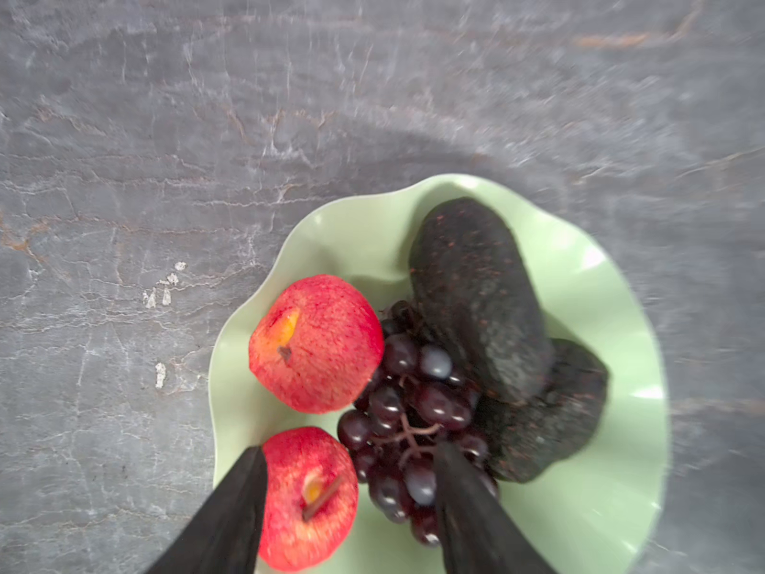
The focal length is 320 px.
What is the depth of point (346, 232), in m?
0.168
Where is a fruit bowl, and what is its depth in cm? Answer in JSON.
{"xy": [584, 513], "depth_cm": 17.3}
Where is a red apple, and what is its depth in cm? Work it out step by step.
Pixel: (316, 343)
Edge pixels: (279, 398), (359, 292)
Apparent size = sqrt((359 - 279)^2 + (398 - 292)^2) = 133 px
Physical size: about 5.1 cm
Distance from the camera = focal length * physical size / apparent size = 320 * 5.1 / 133 = 12.3 cm
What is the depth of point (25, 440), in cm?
21.0
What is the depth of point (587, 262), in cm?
16.7
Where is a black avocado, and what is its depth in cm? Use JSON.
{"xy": [476, 302], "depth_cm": 14.0}
